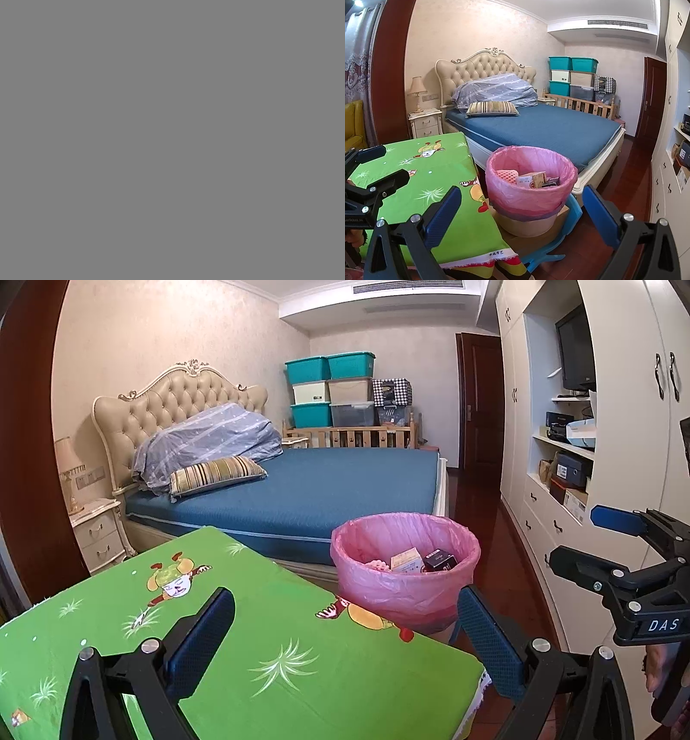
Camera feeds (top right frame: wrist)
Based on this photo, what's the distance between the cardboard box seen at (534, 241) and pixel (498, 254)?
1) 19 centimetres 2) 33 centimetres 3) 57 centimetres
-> 2
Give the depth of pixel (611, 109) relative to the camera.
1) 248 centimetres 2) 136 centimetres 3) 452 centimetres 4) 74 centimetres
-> 1
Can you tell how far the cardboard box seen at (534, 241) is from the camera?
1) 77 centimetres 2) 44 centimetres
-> 2
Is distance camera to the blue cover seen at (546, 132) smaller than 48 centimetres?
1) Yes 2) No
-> 2
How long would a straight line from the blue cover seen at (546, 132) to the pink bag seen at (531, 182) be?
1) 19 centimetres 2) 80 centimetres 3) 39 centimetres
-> 2
